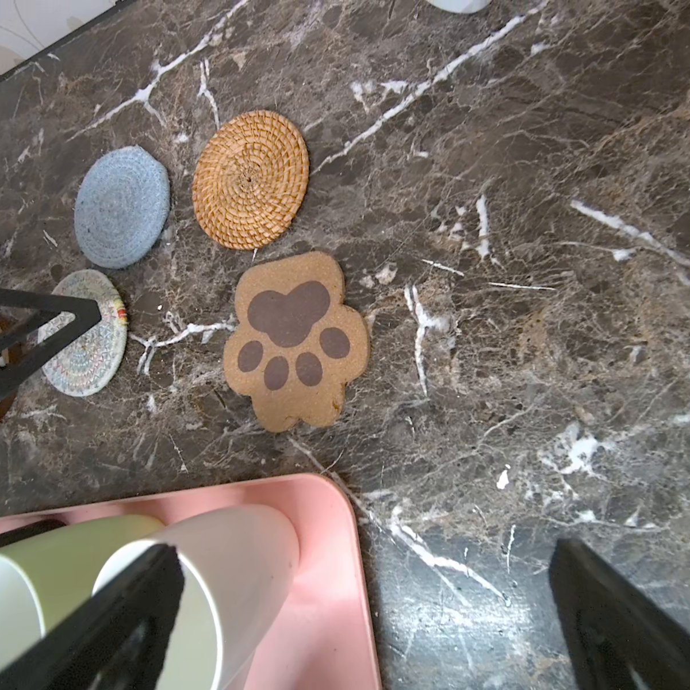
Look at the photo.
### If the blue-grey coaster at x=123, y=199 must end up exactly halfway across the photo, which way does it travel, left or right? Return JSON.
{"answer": "right"}

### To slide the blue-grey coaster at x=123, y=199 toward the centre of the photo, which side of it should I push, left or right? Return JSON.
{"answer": "left"}

